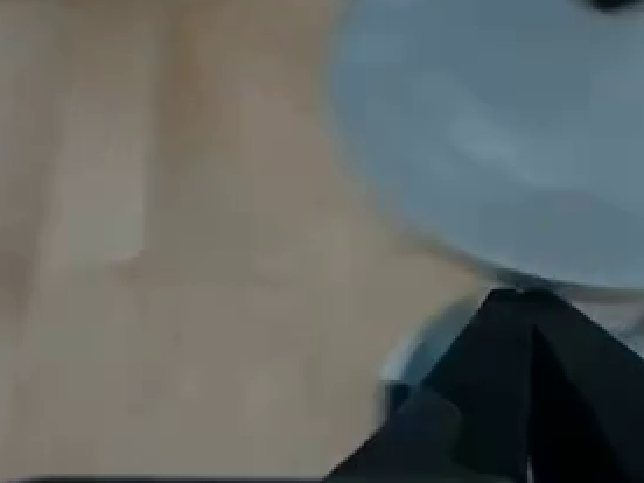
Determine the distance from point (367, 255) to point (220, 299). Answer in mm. 59
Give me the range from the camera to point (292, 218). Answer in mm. 326
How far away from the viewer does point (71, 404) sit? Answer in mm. 292
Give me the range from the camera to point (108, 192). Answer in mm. 353
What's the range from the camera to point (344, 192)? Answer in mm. 331
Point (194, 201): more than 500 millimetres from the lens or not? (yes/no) no
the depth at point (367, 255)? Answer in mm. 309
